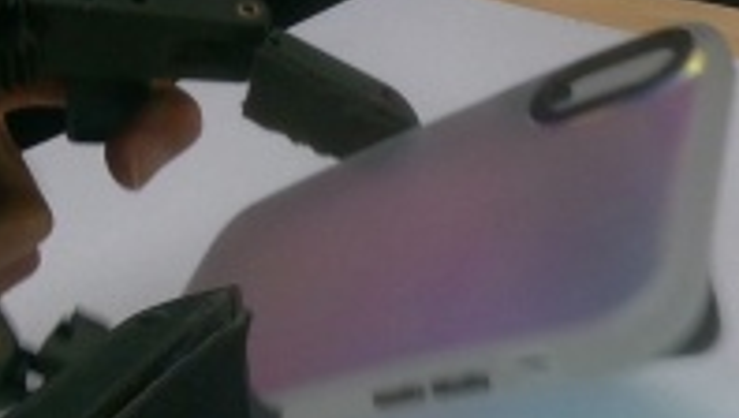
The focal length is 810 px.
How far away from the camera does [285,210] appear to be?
0.205 metres

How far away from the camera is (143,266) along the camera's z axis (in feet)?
1.376

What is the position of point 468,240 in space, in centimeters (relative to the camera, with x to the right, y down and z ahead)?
(1.7, 0.5, 13.5)

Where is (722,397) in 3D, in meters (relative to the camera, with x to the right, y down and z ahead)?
(0.118, 0.063, 0.253)

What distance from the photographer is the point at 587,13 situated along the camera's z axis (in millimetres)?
568

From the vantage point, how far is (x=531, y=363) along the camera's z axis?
0.106 meters

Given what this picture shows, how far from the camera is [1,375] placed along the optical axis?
139mm

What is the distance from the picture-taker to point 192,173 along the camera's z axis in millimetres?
488

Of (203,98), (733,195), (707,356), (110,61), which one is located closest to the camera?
(110,61)

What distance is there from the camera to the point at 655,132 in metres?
0.120

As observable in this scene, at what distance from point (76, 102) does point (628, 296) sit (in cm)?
14.5

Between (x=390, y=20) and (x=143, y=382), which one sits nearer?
(x=143, y=382)

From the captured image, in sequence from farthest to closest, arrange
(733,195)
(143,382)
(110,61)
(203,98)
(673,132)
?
(203,98) > (733,195) > (110,61) > (673,132) > (143,382)

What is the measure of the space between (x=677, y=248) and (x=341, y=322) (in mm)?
66

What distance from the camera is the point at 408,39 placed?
571 mm

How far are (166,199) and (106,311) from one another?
90mm

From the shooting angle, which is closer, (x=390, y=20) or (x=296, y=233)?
(x=296, y=233)

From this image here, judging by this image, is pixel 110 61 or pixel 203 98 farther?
pixel 203 98

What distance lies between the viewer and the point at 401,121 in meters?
0.191

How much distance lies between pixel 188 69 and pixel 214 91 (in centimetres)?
39.7

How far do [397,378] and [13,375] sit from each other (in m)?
0.063

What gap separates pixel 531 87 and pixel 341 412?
7.2 cm

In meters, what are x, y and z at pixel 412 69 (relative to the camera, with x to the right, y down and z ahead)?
(0.029, -0.088, 0.528)
